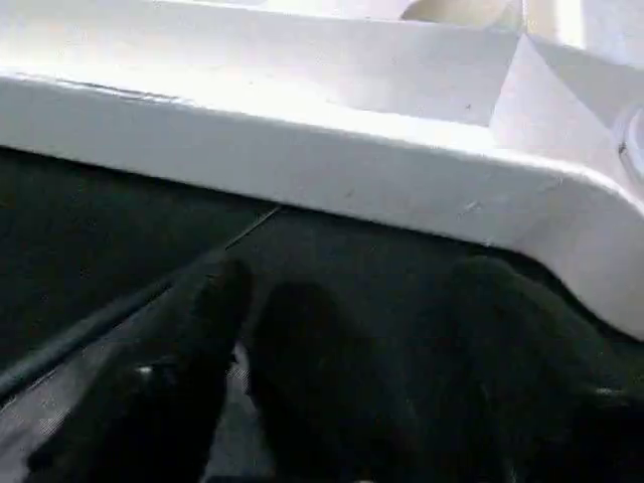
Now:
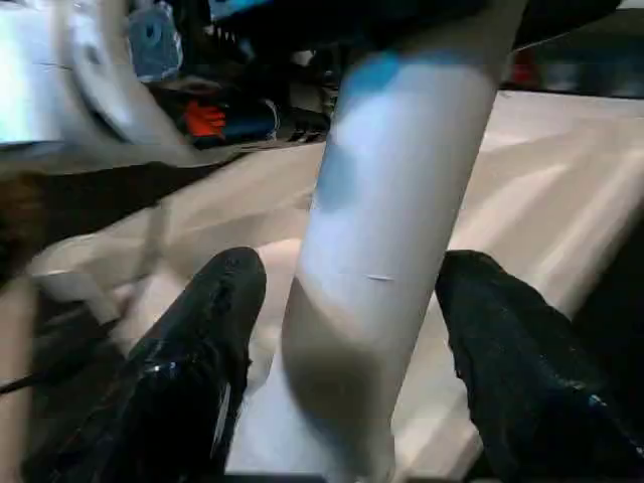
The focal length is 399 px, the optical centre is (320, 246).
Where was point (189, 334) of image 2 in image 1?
on the gripper
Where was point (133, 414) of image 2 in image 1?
on the gripper
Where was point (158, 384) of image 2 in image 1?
on the gripper
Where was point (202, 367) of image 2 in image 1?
on the gripper
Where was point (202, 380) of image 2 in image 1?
on the gripper
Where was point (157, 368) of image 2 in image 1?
on the gripper
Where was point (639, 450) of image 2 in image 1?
on the gripper
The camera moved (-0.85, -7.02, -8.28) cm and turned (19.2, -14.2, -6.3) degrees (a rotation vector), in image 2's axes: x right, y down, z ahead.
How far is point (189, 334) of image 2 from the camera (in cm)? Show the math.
Same point in image 1: it moves with the camera, so can't triangulate
Depth by eye ≈ 7.0 cm
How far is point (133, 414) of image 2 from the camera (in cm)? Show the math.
Same point in image 1: it moves with the camera, so can't triangulate
Depth by eye ≈ 5.6 cm
